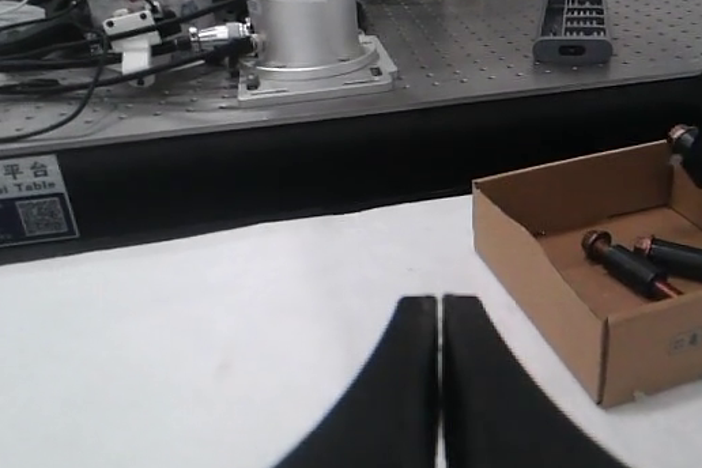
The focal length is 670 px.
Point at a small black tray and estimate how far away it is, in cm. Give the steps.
Location: (576, 27)
Edges: (540, 31), (607, 31)
Apparent size = 607 - 540 = 67 px
Physical size: about 5.9 cm
Depth = focal length * physical size / apparent size = 670 * 5.9 / 67 = 59.0 cm
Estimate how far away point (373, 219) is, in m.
0.473
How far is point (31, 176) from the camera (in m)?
0.484
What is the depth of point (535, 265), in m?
0.346
